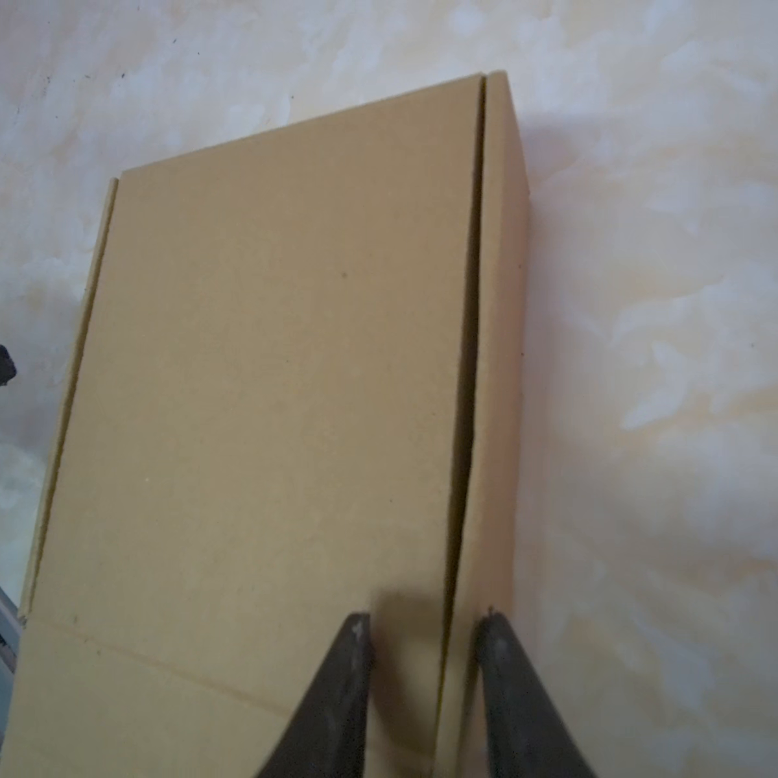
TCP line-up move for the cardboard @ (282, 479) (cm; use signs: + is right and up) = (-3.8, 1.7)
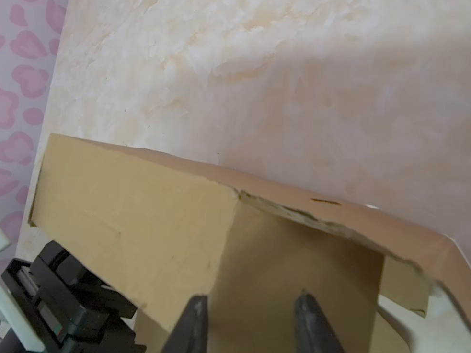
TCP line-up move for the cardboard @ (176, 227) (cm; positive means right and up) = (-2.7, 0.7)
